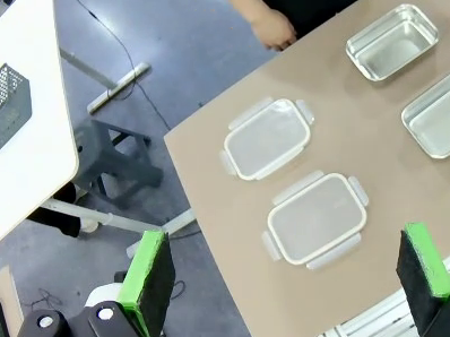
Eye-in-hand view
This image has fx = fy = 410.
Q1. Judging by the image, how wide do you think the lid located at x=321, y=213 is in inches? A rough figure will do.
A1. 8

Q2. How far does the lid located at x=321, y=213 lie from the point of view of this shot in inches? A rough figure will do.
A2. 32

